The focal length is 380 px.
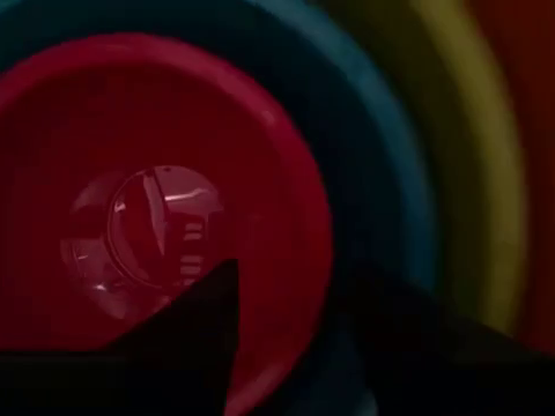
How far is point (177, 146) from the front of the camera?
0.119 m

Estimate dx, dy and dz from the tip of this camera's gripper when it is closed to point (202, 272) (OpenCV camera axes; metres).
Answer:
(-0.029, 0.003, 0.015)

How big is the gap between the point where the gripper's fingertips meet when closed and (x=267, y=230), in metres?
0.015

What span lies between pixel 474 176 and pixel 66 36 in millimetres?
113

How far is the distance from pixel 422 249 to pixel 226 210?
0.060 meters

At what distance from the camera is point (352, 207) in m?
0.106

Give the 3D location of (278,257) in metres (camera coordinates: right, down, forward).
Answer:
(0.000, 0.015, 0.111)

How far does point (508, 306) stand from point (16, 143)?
0.141 meters

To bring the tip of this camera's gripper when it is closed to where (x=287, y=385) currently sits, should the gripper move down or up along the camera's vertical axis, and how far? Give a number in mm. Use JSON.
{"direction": "down", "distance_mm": 33}

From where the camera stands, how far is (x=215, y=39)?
10.3cm

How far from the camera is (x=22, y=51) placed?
99mm

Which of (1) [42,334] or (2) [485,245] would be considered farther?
(1) [42,334]

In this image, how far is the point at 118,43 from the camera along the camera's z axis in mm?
96

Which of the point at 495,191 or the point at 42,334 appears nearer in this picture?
the point at 495,191

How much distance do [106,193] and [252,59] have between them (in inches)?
2.58

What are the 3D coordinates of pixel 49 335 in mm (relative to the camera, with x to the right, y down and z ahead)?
(-73, 41, 115)

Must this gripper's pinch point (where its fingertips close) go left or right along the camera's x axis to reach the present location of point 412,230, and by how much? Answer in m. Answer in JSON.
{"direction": "right", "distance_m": 0.029}

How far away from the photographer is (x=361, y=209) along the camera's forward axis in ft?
0.341

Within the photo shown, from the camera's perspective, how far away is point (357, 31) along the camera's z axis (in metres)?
0.101

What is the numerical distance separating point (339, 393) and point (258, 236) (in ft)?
0.162

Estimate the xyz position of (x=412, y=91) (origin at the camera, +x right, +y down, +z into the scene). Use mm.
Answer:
(34, -29, 96)

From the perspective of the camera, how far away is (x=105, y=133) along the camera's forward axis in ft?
0.382

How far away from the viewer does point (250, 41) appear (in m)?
0.101
